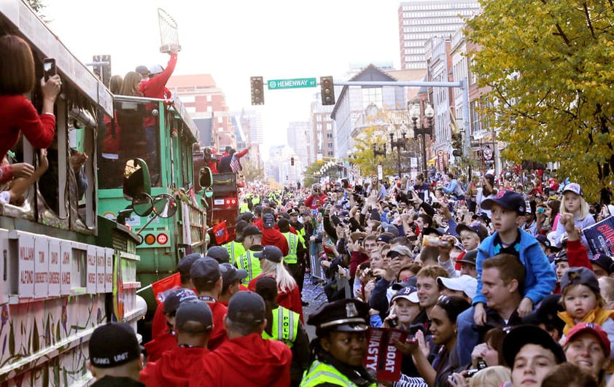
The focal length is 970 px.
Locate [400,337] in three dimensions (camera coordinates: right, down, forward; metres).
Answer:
(0.56, 0.85, 5.74)

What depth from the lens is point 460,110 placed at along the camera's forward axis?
74875mm

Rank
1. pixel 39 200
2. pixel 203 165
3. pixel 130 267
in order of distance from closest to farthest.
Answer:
pixel 39 200
pixel 130 267
pixel 203 165

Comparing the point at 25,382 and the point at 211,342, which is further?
the point at 211,342

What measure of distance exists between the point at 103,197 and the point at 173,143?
227cm

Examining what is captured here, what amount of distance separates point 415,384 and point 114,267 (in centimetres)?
315

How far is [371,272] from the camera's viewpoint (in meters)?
11.5

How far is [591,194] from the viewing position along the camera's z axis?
18.6 metres

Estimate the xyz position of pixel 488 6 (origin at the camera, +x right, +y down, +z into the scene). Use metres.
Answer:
(3.67, -3.78, 19.52)

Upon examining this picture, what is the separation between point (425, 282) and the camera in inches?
303

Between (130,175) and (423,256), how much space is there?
3130 mm

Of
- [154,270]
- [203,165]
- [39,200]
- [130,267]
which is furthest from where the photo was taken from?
[203,165]

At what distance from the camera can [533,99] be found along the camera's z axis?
1847 cm

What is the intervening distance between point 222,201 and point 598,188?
1435 centimetres

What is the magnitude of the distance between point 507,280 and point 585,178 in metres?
12.6

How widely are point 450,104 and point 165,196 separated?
228 feet

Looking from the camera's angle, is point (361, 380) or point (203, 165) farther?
point (203, 165)

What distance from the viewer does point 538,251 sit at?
699 centimetres

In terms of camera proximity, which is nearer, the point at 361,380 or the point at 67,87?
the point at 361,380

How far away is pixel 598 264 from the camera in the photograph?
8.72 metres

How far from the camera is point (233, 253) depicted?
40.8ft

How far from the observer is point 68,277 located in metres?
6.63

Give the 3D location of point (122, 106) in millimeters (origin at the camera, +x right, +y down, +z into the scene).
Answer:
(-2532, -1193, 13289)
